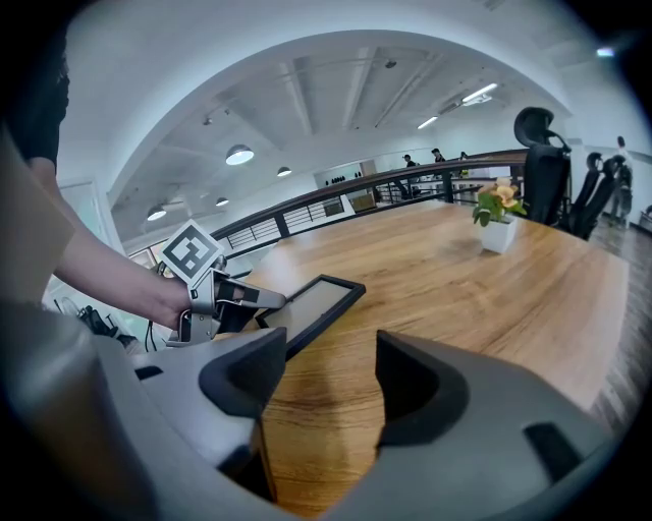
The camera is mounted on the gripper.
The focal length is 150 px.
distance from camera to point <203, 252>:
15 centimetres
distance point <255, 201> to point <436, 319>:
644 centimetres
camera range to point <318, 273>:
39 centimetres
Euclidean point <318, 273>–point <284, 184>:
597 centimetres
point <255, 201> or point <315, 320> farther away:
point <255, 201>
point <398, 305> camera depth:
21 centimetres
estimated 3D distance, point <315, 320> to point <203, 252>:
17 centimetres
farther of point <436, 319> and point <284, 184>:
point <284, 184>
